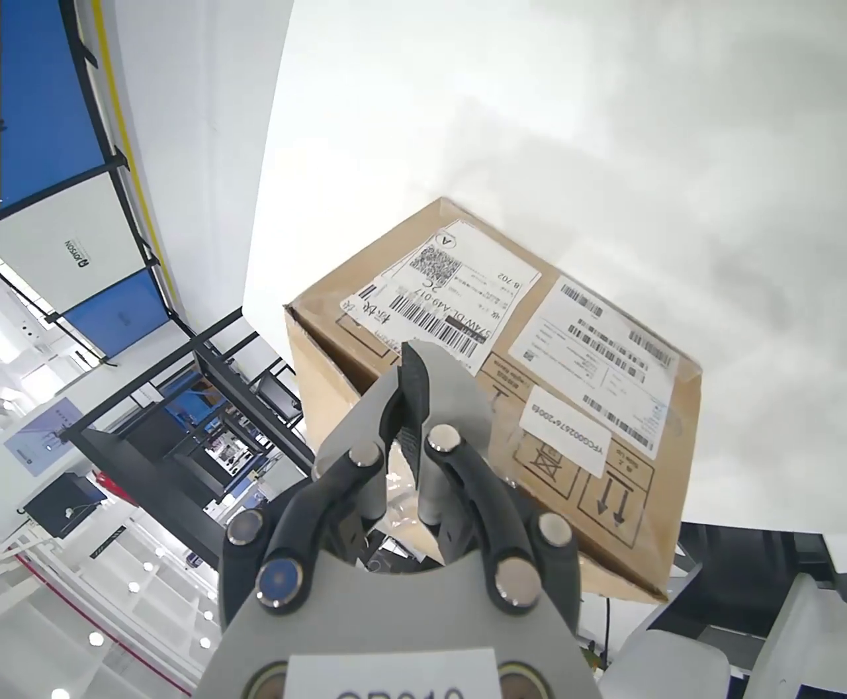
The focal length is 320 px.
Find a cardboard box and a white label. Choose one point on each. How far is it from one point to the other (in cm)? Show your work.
Cardboard box: pixel (595, 404), depth ≈ 17.6 cm
White label: pixel (454, 292), depth ≈ 19.2 cm
Offset in the image plane ≈ 10.1 cm
Depth offset = 19.2 - 17.6 = 1.6 cm
Straight-line distance = √(offset in the image plane² + depth offset²) = √(10.1² + 1.6²) = 10.2 cm
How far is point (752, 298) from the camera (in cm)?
17.7
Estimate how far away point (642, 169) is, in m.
0.172
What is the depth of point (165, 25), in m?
1.139
